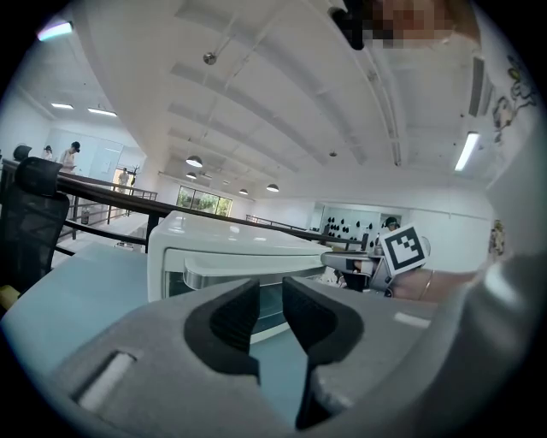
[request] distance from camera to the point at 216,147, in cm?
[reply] The depth is 434.3 centimetres.
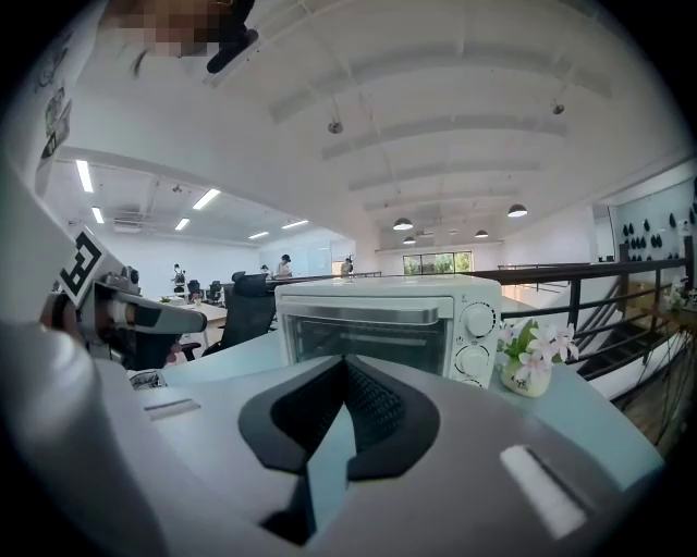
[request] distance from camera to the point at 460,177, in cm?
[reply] The depth is 342.1 centimetres.
